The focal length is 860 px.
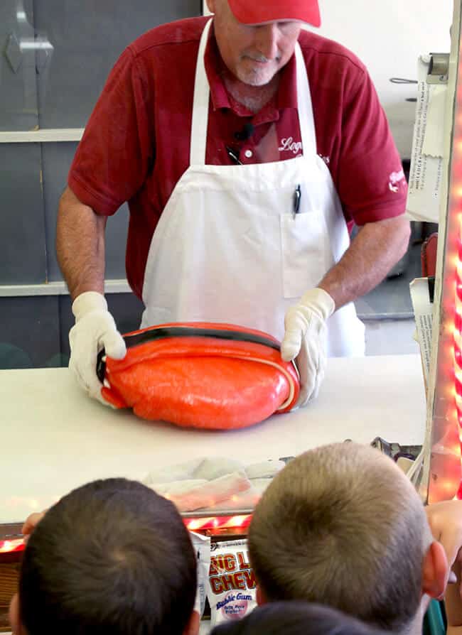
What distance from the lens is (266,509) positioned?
763mm

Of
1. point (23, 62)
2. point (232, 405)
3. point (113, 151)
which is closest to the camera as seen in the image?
point (232, 405)

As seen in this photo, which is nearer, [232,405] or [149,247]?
[232,405]

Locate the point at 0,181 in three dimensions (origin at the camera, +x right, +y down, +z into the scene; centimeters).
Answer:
(-70, -42, 261)

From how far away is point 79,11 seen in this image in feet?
7.75

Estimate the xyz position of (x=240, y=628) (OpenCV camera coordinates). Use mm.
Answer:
(6, 189, 521)

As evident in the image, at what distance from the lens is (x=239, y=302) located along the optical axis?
192cm

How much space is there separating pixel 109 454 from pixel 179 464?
13 centimetres

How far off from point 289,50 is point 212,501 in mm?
981

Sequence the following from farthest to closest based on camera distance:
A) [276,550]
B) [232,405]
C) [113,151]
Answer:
[113,151] → [232,405] → [276,550]

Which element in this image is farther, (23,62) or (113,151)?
(23,62)

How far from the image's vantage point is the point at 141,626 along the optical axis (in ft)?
2.12

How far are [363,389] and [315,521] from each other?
3.18 ft

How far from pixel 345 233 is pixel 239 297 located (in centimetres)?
33

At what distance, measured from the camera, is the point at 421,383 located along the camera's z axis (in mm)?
1689

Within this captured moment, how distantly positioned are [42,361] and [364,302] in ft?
3.52

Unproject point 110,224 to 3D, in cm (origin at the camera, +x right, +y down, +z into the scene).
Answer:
(-37, -28, 263)

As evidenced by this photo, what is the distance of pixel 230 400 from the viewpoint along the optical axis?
1.47 m

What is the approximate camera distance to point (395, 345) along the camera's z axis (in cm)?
283

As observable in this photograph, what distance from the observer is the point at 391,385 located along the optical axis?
5.51ft

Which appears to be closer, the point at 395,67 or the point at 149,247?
the point at 149,247

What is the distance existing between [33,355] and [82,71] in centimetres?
92

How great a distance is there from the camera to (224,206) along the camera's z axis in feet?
6.16
